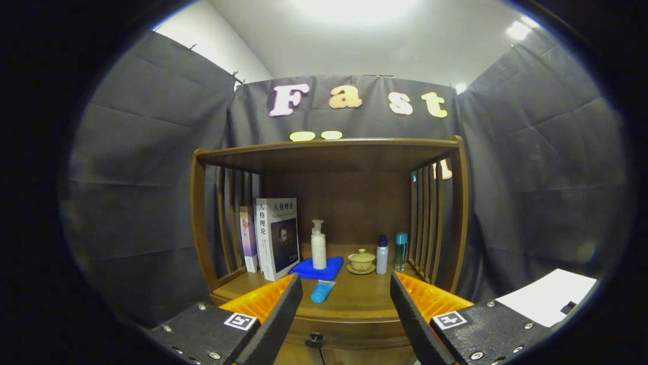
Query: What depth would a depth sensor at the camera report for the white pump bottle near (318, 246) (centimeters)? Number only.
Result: 53
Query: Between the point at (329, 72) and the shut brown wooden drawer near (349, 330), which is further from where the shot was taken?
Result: point at (329, 72)
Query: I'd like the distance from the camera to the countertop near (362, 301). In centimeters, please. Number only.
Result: 34
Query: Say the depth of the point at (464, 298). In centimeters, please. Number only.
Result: 71
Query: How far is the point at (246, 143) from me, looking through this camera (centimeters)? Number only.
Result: 113
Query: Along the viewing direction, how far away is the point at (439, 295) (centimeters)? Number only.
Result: 8
